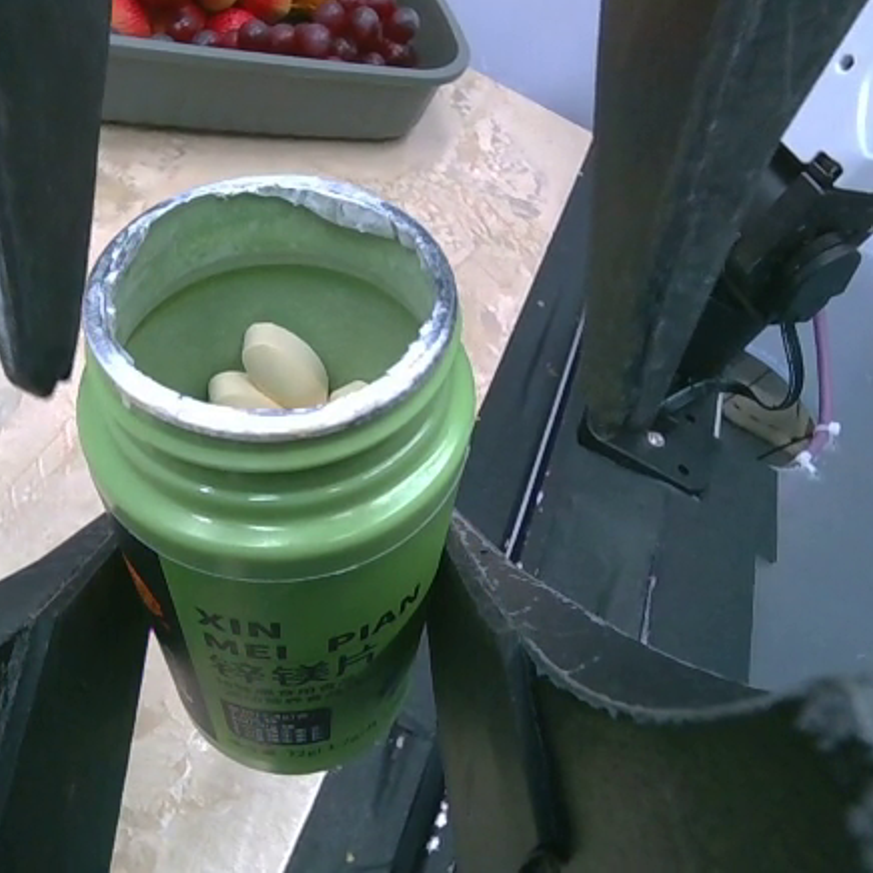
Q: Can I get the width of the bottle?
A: It's about 1.7 inches across.
